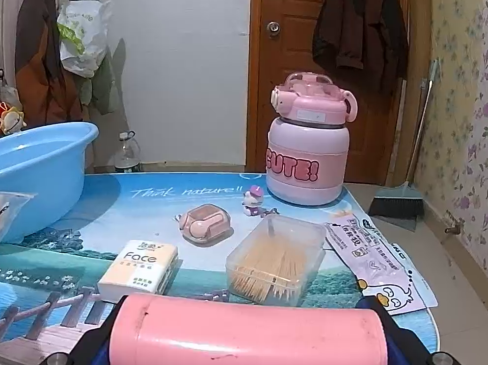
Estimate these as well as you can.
Advising a photographer using on-camera flash on two matching objects: which risks being overexposed, the Face tissue pack or the pink cylinder located at [248, 352]? Answer in JSON. -> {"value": "the pink cylinder"}
In a depth image where larger numbers mean farther from the camera, which would have the smaller value, the Face tissue pack or the pink cylinder located at [248, 352]? Answer in JSON. -> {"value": "the pink cylinder"}
If I crop a thin strip at a time from the left side, which of the pink cylinder located at [248, 352] or the Face tissue pack stays in the picture longer? Answer in JSON. -> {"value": "the pink cylinder"}
In a mirror-image copy of this picture, where would the pink cylinder located at [248, 352] be relative to the Face tissue pack: right or left? Answer in JSON. -> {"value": "left"}
